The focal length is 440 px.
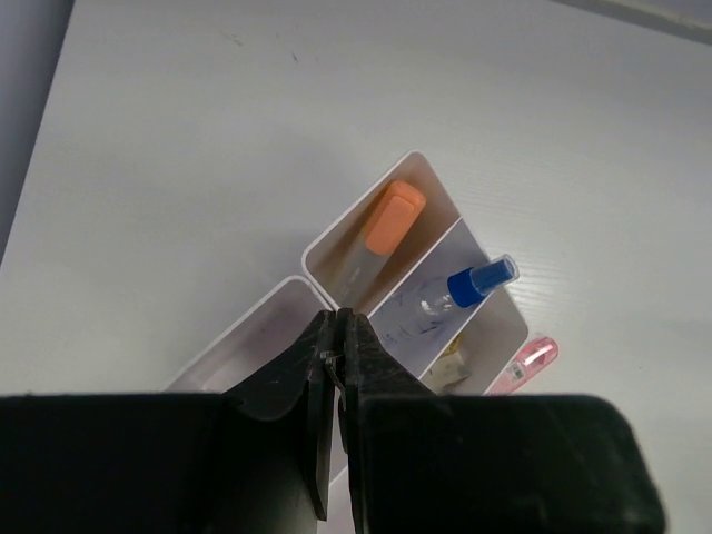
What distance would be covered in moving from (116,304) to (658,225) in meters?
0.489

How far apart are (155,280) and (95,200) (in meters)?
0.077

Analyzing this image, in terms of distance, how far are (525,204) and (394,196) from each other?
0.202 meters

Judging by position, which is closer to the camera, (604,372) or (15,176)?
(15,176)

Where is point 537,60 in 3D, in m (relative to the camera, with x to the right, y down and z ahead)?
(0.178, -0.212, 0.430)

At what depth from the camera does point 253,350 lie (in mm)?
322

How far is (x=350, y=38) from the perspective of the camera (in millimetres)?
394

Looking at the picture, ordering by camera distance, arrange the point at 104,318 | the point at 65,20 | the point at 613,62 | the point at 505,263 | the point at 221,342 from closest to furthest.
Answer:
1. the point at 221,342
2. the point at 505,263
3. the point at 104,318
4. the point at 65,20
5. the point at 613,62

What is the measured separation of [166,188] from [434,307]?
0.225 meters

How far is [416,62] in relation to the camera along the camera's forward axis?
402mm

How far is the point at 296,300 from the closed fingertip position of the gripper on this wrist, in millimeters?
90

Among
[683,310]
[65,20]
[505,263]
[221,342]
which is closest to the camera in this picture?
[221,342]

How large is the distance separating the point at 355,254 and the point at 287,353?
17.8 centimetres

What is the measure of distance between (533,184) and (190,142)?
0.996 feet

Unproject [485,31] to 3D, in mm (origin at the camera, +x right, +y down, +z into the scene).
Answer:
(124, -237, 424)

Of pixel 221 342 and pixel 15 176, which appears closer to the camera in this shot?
pixel 221 342

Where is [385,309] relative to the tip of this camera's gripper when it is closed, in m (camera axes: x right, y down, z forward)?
(0.024, 0.009, 0.151)

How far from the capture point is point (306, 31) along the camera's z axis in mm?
386

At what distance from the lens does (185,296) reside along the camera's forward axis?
0.328 metres

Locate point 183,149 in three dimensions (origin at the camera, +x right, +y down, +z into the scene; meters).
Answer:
(-0.141, -0.099, 0.346)

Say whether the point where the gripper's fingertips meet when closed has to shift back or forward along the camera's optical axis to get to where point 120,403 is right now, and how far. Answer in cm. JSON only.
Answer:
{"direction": "back", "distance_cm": 11.5}

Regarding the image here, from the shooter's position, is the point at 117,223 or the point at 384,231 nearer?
the point at 384,231

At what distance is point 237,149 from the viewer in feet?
1.164

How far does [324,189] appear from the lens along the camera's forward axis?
0.363 meters

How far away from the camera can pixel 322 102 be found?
1.235ft

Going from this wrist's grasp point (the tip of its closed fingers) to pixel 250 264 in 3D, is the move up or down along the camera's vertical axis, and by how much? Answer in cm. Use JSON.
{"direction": "up", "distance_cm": 2.3}

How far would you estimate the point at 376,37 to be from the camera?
39.9 centimetres
